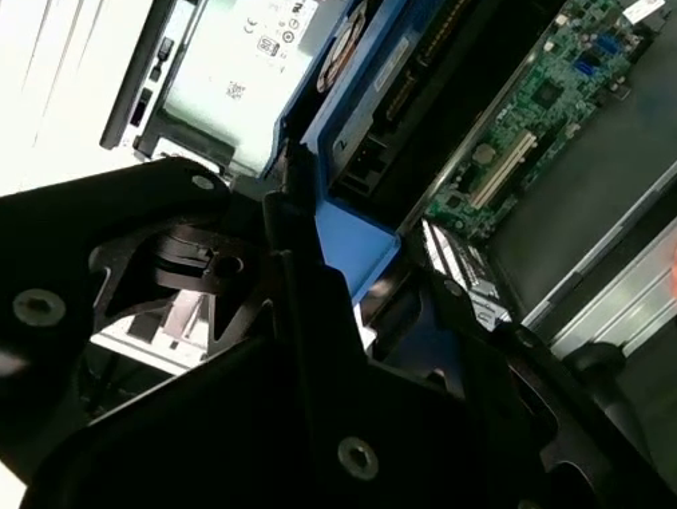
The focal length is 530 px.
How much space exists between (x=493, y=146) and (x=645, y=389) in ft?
5.68

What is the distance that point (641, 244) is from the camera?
0.38 meters

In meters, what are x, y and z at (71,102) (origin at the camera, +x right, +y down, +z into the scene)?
(-0.250, -0.142, 0.478)

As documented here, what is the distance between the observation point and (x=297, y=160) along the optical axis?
0.473 ft

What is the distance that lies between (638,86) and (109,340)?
24.23 inches

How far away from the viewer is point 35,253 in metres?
0.07

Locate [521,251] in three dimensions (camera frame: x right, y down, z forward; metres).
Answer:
(0.163, -0.003, 0.481)

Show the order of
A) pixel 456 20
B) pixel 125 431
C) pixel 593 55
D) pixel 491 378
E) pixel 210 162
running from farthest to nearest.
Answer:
pixel 593 55
pixel 210 162
pixel 456 20
pixel 491 378
pixel 125 431

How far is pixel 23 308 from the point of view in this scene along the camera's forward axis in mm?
64

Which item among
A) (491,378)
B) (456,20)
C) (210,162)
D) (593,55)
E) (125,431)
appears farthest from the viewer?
(593,55)

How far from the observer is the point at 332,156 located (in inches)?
5.62

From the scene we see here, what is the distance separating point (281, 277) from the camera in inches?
3.58

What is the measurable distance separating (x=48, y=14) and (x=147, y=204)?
45.3cm

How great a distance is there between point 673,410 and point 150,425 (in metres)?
2.28

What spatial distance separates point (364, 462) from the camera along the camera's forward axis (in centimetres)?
6.8

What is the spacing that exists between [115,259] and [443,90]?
0.08 metres

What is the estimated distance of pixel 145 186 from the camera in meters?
0.10

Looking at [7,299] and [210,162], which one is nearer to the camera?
[7,299]

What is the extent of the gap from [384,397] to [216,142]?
29.1cm

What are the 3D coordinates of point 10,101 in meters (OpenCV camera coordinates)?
(-0.309, -0.144, 0.475)

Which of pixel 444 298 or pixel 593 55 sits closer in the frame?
pixel 444 298

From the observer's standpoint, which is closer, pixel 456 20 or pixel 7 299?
pixel 7 299

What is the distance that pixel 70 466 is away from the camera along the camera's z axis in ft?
0.18
